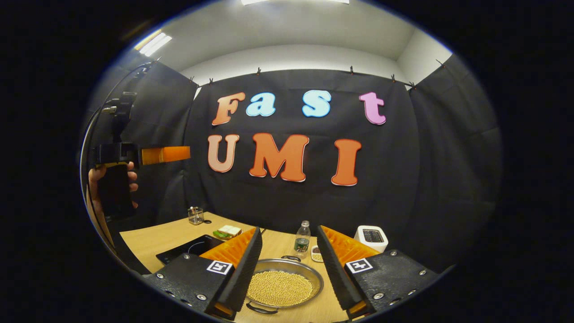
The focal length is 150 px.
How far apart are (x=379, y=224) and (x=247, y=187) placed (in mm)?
756

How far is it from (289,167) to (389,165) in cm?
49.6

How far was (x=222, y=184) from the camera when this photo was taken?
81.0cm

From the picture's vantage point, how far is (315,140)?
2.134 feet

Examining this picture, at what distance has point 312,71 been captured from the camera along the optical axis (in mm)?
635

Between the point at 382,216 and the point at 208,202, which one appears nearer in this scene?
the point at 382,216

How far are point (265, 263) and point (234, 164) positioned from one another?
23.72 inches

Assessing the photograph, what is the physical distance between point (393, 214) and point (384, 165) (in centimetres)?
30.5

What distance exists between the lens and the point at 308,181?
0.67 m

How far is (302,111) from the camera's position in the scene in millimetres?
660

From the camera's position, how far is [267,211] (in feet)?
2.42

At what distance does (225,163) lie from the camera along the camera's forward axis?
79.4 cm

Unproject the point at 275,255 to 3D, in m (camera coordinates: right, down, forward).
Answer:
(-0.053, 0.431, 0.493)

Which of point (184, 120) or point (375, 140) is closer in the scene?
point (375, 140)

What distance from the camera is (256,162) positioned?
0.73 m

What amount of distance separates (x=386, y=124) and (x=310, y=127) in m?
0.39

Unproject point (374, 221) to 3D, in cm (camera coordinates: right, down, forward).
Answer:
(44.5, 33.2, 58.7)

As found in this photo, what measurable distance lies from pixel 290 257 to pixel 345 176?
1.535 ft

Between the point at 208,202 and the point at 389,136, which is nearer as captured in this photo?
the point at 389,136

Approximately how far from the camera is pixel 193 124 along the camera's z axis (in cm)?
85.7

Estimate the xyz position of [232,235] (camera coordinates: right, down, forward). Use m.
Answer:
(-0.248, 0.355, 0.532)
